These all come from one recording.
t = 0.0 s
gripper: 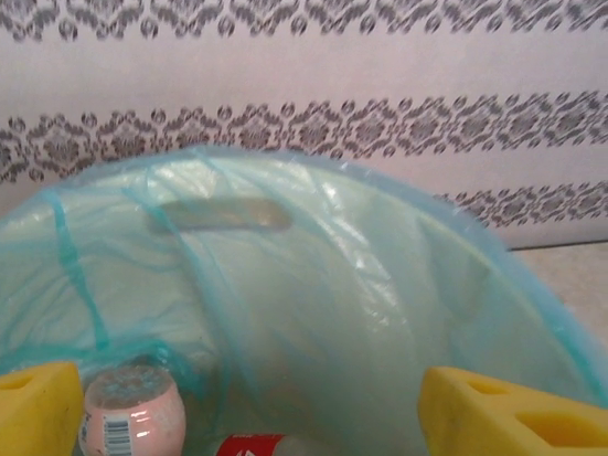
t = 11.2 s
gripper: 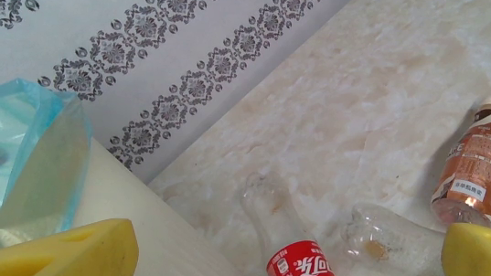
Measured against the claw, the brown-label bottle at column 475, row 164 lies right.
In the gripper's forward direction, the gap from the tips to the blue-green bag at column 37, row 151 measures 85 mm.
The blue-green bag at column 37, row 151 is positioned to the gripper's left.
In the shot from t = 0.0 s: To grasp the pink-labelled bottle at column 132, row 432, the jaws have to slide left.
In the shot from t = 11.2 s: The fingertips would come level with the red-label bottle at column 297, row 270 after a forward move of 170 mm.
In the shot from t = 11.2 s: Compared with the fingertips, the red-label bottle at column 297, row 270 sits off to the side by 9 mm to the right.
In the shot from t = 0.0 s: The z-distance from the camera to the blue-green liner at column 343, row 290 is 258 mm.
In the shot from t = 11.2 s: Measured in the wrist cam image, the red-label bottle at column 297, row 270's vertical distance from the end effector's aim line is 218 mm down.
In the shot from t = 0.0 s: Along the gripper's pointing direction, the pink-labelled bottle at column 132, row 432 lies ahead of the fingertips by 109 mm.
